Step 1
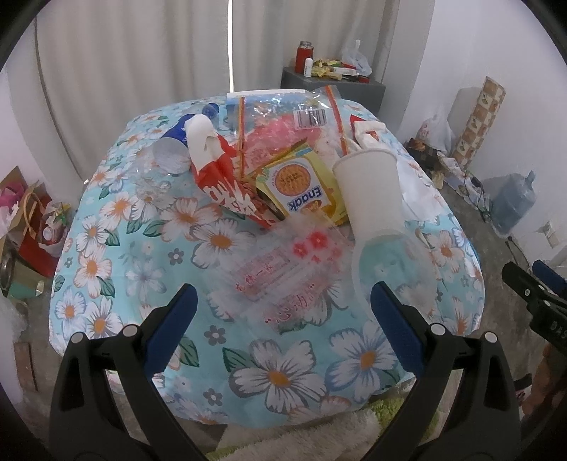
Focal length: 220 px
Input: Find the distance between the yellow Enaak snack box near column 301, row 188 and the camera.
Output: 25.0 cm.
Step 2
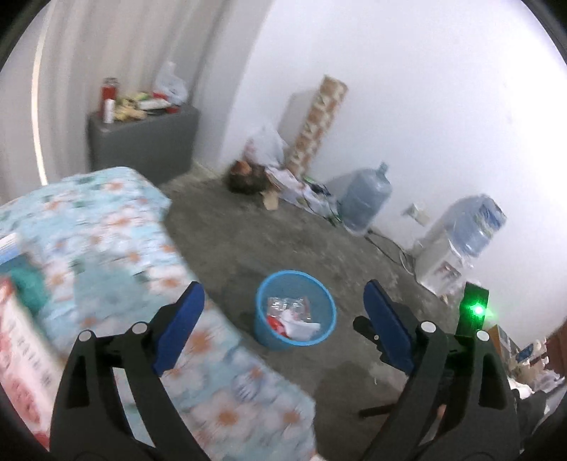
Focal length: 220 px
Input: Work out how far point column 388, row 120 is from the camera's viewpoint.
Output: 115.4 cm.
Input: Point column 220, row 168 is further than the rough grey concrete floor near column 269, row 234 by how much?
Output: 20.6 cm.
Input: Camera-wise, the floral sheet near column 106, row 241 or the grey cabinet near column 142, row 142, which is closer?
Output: The floral sheet.
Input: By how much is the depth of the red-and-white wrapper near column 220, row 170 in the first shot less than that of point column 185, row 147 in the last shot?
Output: 89.5 cm.
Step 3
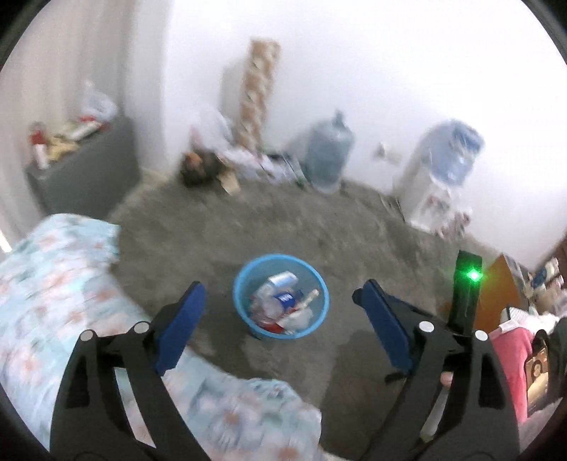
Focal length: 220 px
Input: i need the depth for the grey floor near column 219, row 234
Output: 93.5 cm.
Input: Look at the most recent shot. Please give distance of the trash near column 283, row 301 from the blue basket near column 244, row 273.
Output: 13.2 cm.
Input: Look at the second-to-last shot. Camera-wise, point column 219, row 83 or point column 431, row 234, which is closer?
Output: Point column 219, row 83.
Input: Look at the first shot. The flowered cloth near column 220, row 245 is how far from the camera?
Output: 22.3 cm.
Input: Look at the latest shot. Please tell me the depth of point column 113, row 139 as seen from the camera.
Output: 71.9 cm.
